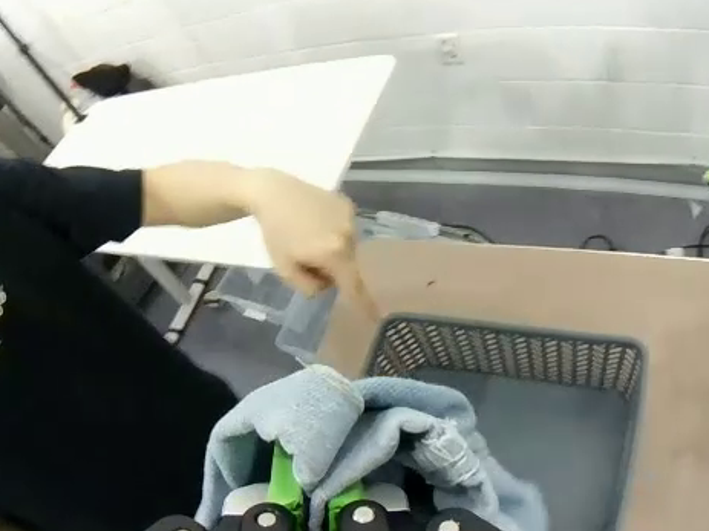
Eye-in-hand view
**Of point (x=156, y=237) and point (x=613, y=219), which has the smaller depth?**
point (x=156, y=237)

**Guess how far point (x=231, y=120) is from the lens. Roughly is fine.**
4 feet

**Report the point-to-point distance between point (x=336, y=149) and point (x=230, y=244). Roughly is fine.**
1 foot

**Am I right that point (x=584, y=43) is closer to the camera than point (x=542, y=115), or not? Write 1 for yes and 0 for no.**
1

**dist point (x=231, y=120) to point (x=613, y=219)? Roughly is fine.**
4 feet

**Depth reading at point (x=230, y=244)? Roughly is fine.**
3 feet

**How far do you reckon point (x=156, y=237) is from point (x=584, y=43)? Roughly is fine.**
4 feet

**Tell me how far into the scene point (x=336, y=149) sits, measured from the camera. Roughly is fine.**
4 feet

